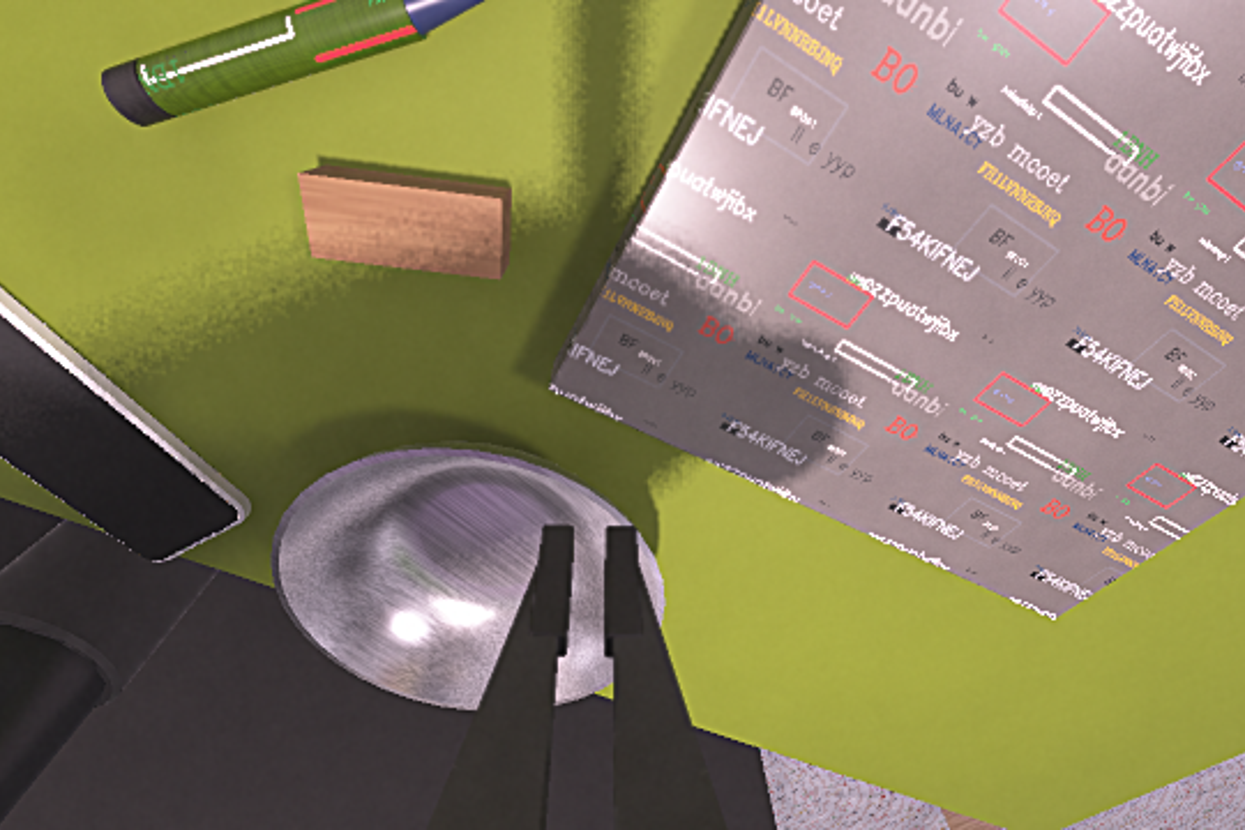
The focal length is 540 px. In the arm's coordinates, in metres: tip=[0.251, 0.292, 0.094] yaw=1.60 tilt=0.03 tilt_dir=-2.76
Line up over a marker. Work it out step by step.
Marker: at (268, 54)
Spot straight below the gripper: (597, 392)
Error right in the picture ≈ -0.088 m
Error up in the picture ≈ 0.111 m
Picture right, in the arm's axes = (cos(yaw), sin(yaw)) = (cos(1.60), sin(1.60)) = (-0.029, 1.000)
Picture up, in the arm's axes = (-sin(yaw), cos(yaw)) = (-1.000, -0.029)
Move = error right × picture right + error up × picture up = -0.088 × (-0.029, 1.000) + 0.111 × (-1.000, -0.029) = (-0.108, -0.091) m
Goal = tip + move = (0.251, 0.292) + (-0.108, -0.091) = (0.143, 0.201) m
Length of the move = √((-0.108)² + (-0.091)²) = 0.141 m
Lined up already (within 0.02 m)? 0.141 ≥ 0.02, so no
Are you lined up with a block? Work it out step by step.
Block: at (406, 220)
Spot straight below the gripper: (597, 392)
Error right in the picture ≈ -0.058 m
Error up in the picture ≈ 0.069 m
Picture right, in the arm's axes = (cos(yaw), sin(yaw)) = (cos(1.60), sin(1.60)) = (-0.029, 1.000)
Picture up, in the arm's axes = (-sin(yaw), cos(yaw)) = (-1.000, -0.029)
Move = error right × picture right + error up × picture up = -0.058 × (-0.029, 1.000) + 0.069 × (-1.000, -0.029) = (-0.067, -0.060) m
Goal = tip + move = (0.251, 0.292) + (-0.067, -0.060) = (0.184, 0.232) m
Length of the move = √((-0.067)² + (-0.060)²) = 0.090 m
Lined up (within 0.02 m)? 0.090 ≥ 0.02, so no
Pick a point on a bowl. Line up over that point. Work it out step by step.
Bowl: at (443, 566)
Spot straight below the gripper: (597, 392)
Error right in the picture ≈ -0.075 m
Error up in the picture ≈ -0.097 m
Picture right, in the arm's axes = (cos(yaw), sin(yaw)) = (cos(1.60), sin(1.60)) = (-0.029, 1.000)
Picture up, in the arm's axes = (-sin(yaw), cos(yaw)) = (-1.000, -0.029)
Move = error right × picture right + error up × picture up = -0.075 × (-0.029, 1.000) + (-0.097) × (-1.000, -0.029) = (0.099, -0.072) m
Goal = tip + move = (0.251, 0.292) + (0.099, -0.072) = (0.350, 0.220) m
Length of the move = √(0.099² + (-0.072)²) = 0.122 m
Lined up already (within 0.02 m)? 0.122 ≥ 0.02, so no
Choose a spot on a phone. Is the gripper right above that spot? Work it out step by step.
Phone: at (38, 402)
Spot straight below the gripper: (597, 392)
Error right in the picture ≈ -0.220 m
Error up in the picture ≈ -0.005 m
Picture right, in the arm's axes = (cos(yaw), sin(yaw)) = (cos(1.60), sin(1.60)) = (-0.029, 1.000)
Picture up, in the arm's axes = (-sin(yaw), cos(yaw)) = (-1.000, -0.029)
Move = error right × picture right + error up × picture up = -0.220 × (-0.029, 1.000) + (-0.005) × (-1.000, -0.029) = (0.011, -0.220) m
Goal = tip + move = (0.251, 0.292) + (0.011, -0.220) = (0.262, 0.072) m
Length of the move = √(0.011² + (-0.220)²) = 0.220 m
Lined up (within 0.02 m)? 0.220 ≥ 0.02, so no
